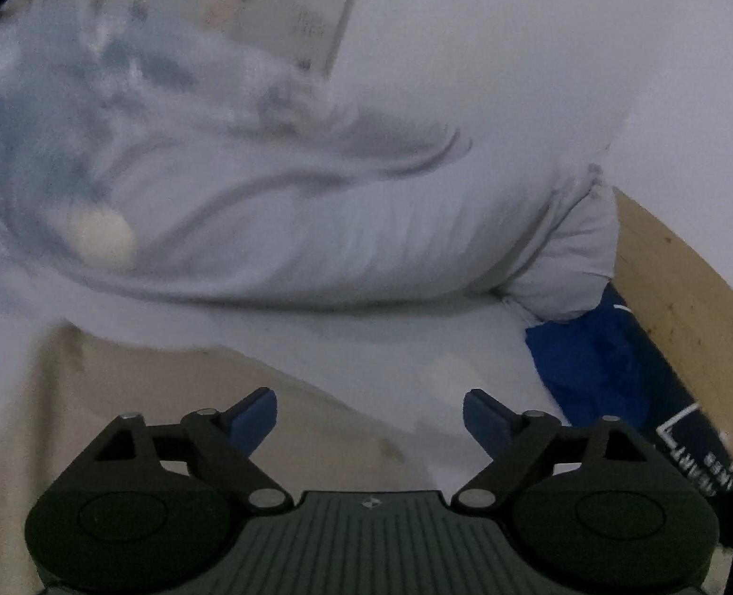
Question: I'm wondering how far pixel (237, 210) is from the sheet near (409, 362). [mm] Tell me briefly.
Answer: The distance of the sheet near (409, 362) from pixel (237, 210) is about 284 mm.

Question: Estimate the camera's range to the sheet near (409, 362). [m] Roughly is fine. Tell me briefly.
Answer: Looking through the camera, the sheet near (409, 362) is about 0.45 m away.

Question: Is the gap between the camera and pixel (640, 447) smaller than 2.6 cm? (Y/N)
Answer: N.

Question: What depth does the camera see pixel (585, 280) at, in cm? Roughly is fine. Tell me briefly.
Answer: Pixel (585, 280) appears at a camera distance of 65 cm.

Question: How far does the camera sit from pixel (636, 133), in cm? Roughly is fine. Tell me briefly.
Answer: From the lens, pixel (636, 133) is about 89 cm away.

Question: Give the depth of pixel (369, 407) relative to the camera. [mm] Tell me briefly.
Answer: The depth of pixel (369, 407) is 369 mm.

